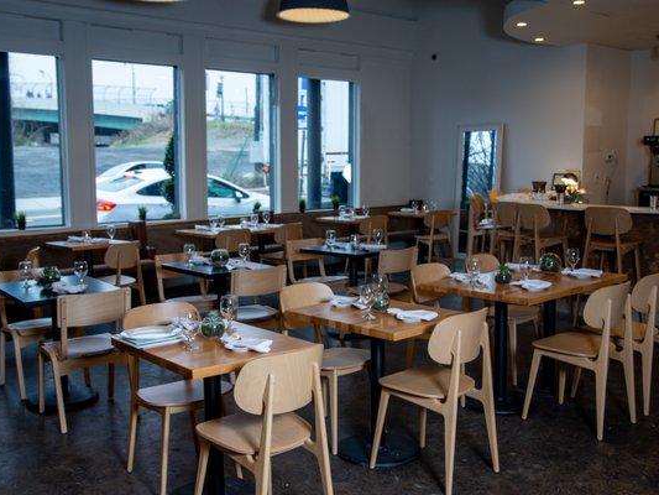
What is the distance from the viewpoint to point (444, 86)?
11453mm

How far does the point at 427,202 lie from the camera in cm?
1182

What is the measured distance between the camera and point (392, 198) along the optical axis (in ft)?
39.1

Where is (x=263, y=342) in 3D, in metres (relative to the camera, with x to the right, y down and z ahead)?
(-0.28, 0.41, 3.15)

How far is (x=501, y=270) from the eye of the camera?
4.53m

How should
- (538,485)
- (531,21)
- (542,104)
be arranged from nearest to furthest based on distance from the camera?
(538,485)
(531,21)
(542,104)

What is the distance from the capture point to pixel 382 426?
365 centimetres

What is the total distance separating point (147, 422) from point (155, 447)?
374mm

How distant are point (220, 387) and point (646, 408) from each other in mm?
2692

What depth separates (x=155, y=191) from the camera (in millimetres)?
9176

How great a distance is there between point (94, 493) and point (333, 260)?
7103mm

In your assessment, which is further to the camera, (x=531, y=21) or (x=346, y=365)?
(x=531, y=21)

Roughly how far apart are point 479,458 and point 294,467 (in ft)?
3.15

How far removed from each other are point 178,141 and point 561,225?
4821 millimetres

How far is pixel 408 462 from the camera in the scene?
3.73 meters

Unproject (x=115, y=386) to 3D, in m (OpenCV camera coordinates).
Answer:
(-1.47, 0.96, 4.98)

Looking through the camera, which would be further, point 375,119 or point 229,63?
point 375,119

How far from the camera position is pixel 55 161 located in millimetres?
8301

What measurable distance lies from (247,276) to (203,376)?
81.9 inches

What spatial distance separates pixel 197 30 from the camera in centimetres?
918

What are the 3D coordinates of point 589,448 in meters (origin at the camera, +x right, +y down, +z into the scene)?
(1.40, 1.08, 3.94)

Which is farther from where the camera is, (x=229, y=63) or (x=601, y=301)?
(x=229, y=63)

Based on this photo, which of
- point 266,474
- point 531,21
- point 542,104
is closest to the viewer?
point 266,474
